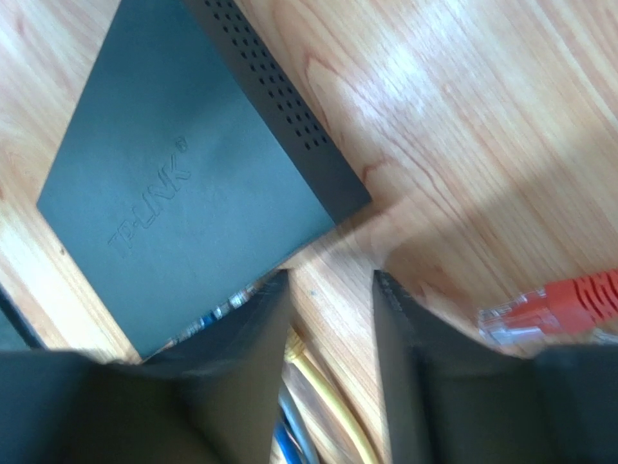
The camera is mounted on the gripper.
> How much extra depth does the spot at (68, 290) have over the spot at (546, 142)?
That's about 0.206 meters.
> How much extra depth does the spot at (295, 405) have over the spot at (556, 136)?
That's about 0.095 meters.
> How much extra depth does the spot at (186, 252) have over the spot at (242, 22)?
That's about 0.030 meters.
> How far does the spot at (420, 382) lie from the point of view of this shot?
Roughly 0.065 meters.
